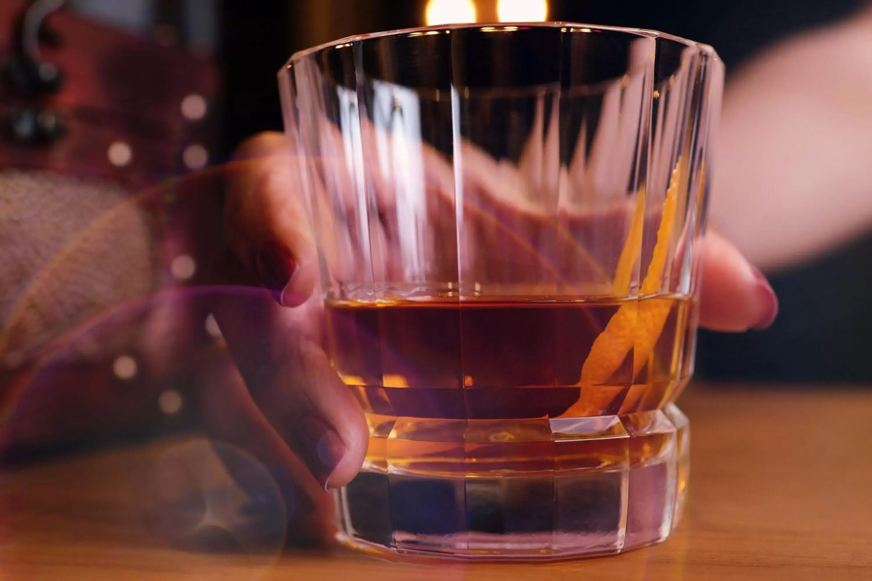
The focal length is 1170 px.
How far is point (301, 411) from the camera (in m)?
0.26
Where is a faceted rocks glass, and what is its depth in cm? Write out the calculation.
Location: (510, 280)
Edges: (497, 27), (523, 558)
Apparent size = √((523 − 497)² + (558 − 27)²) = 532 px
Physical size ≈ 10.8 cm
Depth = focal length × physical size ÷ apparent size = 1170 × 10.8 ÷ 532 = 23.8 cm
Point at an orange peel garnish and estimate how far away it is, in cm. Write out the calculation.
Location: (636, 313)
Edges: (606, 381), (679, 162)
Apparent size = √((679 − 606)² + (381 − 162)²) = 231 px
Physical size ≈ 4.8 cm
Depth = focal length × physical size ÷ apparent size = 1170 × 4.8 ÷ 231 = 24.3 cm
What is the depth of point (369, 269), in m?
0.25
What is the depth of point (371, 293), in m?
0.25
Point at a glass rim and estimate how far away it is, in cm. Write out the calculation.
Location: (498, 28)
Edges: (285, 63), (707, 45)
Apparent size = √((707 − 285)² + (63 − 45)²) = 422 px
Physical size ≈ 8.3 cm
Depth = focal length × physical size ÷ apparent size = 1170 × 8.3 ÷ 422 = 23.0 cm
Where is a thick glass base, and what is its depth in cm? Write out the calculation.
Location: (528, 503)
Edges: (337, 524), (685, 472)
Apparent size = √((685 − 337)² + (524 − 472)²) = 352 px
Physical size ≈ 7.2 cm
Depth = focal length × physical size ÷ apparent size = 1170 × 7.2 ÷ 352 = 23.9 cm
